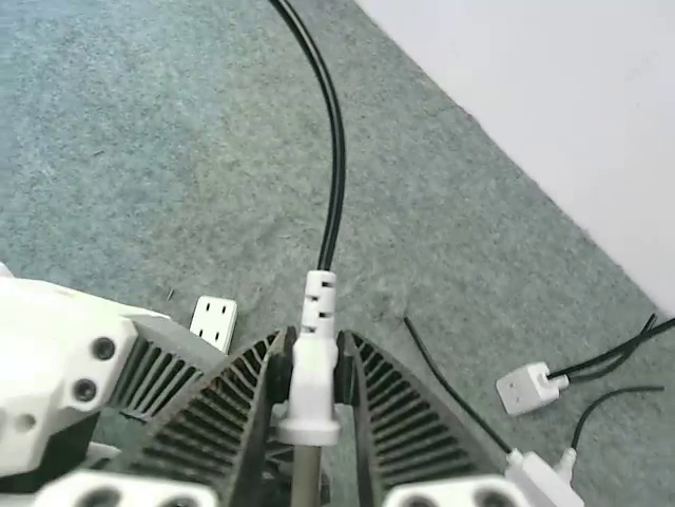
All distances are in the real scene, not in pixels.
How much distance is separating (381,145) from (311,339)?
0.42 meters

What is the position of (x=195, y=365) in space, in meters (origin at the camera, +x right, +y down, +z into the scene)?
(-0.040, 0.029, 0.124)

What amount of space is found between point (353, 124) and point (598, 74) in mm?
243

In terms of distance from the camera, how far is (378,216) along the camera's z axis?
46.7cm

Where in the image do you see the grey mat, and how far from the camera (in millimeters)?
(128, 127), 456 millimeters

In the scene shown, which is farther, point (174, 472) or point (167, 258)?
point (167, 258)

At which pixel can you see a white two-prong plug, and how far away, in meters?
[311,406], 0.116 meters

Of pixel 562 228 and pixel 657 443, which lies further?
pixel 562 228

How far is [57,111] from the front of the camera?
17.62 inches

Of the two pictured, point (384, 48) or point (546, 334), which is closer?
point (546, 334)

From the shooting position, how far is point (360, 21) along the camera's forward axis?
0.63m

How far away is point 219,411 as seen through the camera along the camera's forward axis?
9.0 cm

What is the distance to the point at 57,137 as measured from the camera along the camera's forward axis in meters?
0.43

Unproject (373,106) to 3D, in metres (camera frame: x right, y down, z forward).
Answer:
(0.030, -0.171, 0.549)

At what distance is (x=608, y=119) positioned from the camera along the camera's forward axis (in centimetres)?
45.8

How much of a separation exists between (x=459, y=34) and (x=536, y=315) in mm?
328

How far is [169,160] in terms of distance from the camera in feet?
1.47

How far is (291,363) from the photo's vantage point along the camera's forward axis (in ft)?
0.38

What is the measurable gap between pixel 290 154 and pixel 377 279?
0.16 metres
